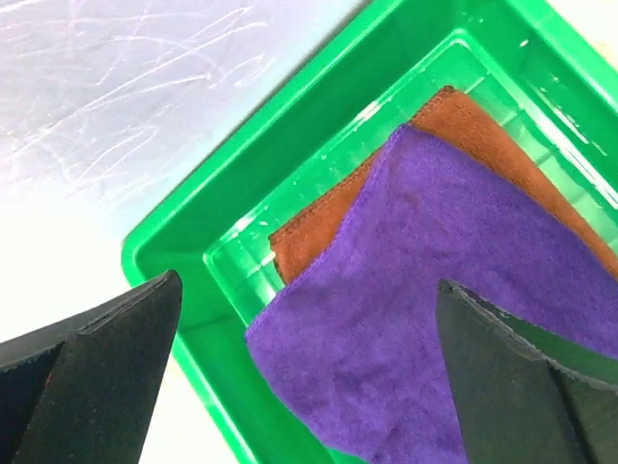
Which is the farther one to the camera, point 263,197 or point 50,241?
point 263,197

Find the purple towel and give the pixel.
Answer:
(451, 266)

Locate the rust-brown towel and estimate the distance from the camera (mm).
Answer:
(310, 232), 258 mm

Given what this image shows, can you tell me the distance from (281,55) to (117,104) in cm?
7.9

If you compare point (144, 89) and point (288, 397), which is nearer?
point (144, 89)

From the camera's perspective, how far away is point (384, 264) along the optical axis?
0.767 feet

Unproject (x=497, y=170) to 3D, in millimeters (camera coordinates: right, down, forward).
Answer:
(96, -31, 223)

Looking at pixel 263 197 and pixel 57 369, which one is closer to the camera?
pixel 57 369

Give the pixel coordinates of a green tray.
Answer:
[189, 232]

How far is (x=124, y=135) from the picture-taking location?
0.191m

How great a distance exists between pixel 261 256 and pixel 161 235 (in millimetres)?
65

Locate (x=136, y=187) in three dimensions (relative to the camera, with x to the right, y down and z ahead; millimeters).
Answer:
(-87, -22, 226)

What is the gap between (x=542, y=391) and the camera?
75mm

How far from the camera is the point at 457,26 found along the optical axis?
0.805 feet

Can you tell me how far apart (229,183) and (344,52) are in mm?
93

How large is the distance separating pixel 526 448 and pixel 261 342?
0.617 ft

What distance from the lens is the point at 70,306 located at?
28.6cm

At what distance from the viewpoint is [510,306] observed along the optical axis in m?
0.211

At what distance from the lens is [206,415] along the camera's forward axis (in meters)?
0.306

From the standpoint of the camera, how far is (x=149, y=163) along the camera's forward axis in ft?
0.710
